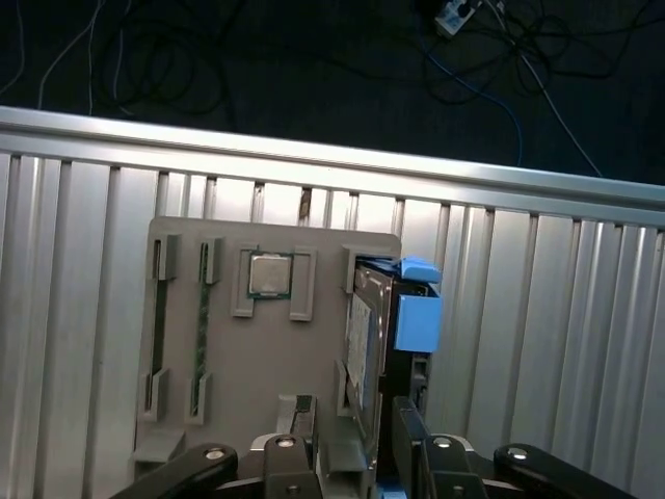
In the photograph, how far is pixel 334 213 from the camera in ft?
1.139

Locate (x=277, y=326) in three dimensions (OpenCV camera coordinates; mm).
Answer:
(-45, 59, 340)

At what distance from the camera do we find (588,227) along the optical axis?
357 mm

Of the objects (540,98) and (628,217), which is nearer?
(628,217)

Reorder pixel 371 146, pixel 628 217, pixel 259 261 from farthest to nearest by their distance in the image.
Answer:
pixel 371 146, pixel 628 217, pixel 259 261

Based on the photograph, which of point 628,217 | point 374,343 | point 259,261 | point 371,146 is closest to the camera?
point 374,343

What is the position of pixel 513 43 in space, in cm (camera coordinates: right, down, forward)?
(51.0, -59.6, 114.4)

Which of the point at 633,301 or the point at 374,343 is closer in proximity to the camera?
the point at 374,343

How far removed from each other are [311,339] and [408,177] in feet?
0.523

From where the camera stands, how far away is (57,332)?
1.112 ft

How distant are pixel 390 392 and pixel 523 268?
0.219m

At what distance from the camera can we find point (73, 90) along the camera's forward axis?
3.639 feet

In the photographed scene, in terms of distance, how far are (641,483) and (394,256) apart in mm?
308

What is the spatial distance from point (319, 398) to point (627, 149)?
126.9cm

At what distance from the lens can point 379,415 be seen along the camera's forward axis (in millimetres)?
197

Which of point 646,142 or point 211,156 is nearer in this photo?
point 211,156

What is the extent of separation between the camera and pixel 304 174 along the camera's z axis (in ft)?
1.133

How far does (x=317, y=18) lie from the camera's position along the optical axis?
3.640ft

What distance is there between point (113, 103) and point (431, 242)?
109.7cm

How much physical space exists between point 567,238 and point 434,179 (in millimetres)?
129

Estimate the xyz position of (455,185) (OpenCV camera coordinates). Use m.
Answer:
(0.106, -0.060, 0.352)

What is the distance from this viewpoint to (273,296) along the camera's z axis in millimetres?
334

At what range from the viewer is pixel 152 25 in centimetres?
110.2
